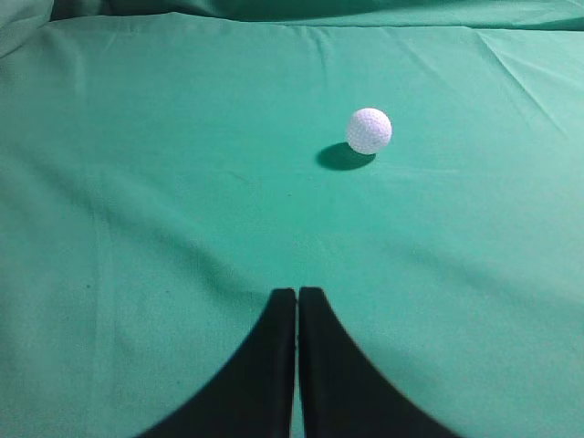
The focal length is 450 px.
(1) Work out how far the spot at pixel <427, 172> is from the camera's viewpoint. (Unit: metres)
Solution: Roughly 0.36 metres
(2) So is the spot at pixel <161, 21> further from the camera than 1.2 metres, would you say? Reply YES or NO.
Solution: NO
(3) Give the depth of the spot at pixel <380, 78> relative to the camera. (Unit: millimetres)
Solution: Roughly 463 millimetres
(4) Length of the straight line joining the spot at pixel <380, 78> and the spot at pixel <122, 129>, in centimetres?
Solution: Roughly 26 centimetres
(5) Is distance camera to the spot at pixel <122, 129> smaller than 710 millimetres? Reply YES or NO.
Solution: YES
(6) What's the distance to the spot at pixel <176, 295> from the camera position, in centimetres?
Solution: Roughly 26 centimetres
